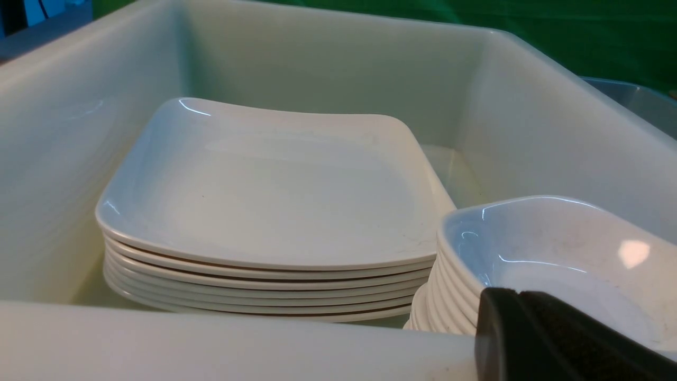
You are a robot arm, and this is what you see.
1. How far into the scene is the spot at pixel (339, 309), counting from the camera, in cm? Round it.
Around 29 cm.
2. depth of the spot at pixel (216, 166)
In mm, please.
Close to 353 mm.
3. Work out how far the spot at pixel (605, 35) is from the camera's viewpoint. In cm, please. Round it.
64 cm or so.
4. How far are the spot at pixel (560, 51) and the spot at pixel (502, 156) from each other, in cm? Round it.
Straight line: 30 cm.
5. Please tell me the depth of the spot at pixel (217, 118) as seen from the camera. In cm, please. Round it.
I'd say 41 cm.
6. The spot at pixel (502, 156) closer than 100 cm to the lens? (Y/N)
Y.
